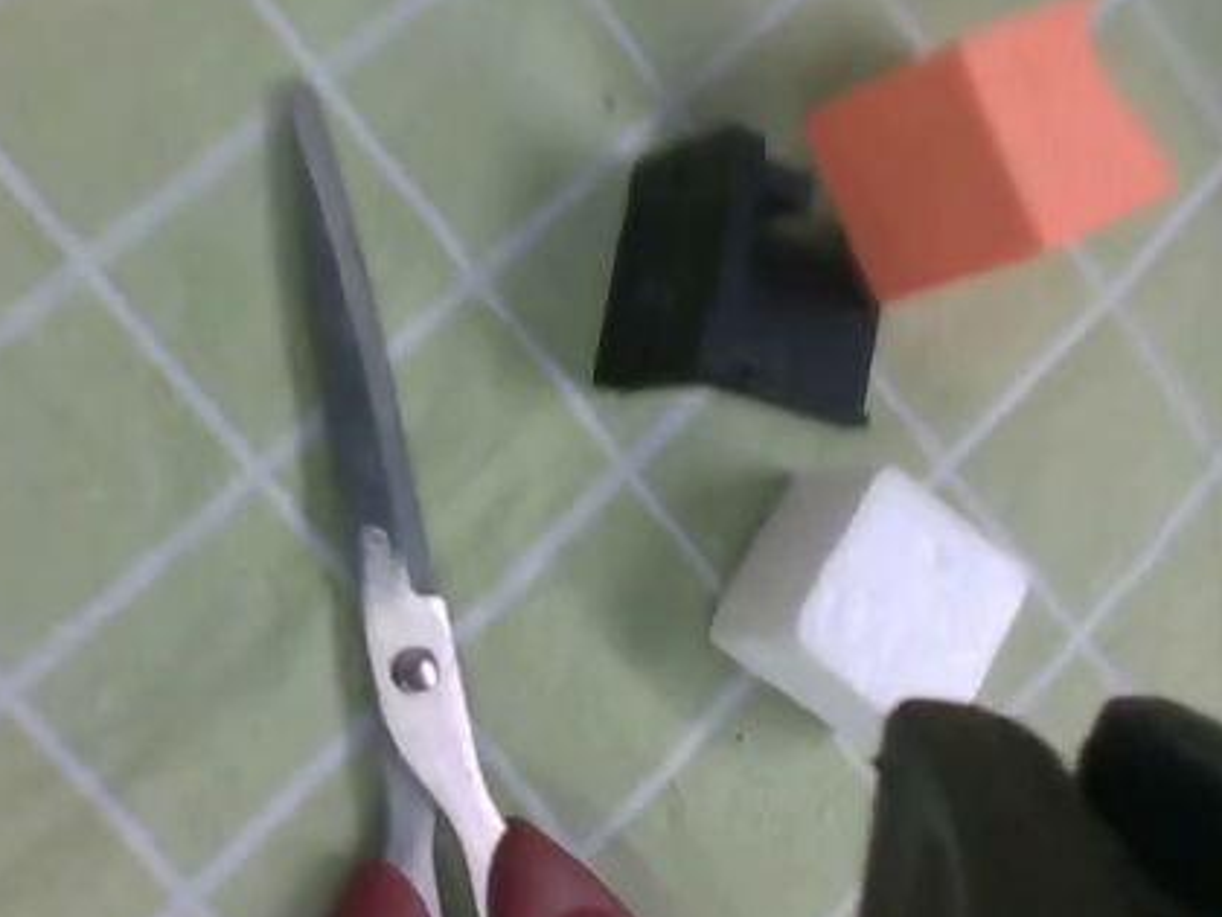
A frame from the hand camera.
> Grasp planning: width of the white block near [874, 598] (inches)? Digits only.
1.6
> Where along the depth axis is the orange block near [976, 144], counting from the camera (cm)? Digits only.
24.5
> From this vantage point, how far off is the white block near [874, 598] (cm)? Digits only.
26.1
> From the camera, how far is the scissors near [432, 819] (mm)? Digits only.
257
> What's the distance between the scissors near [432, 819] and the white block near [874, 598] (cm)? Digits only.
7.3
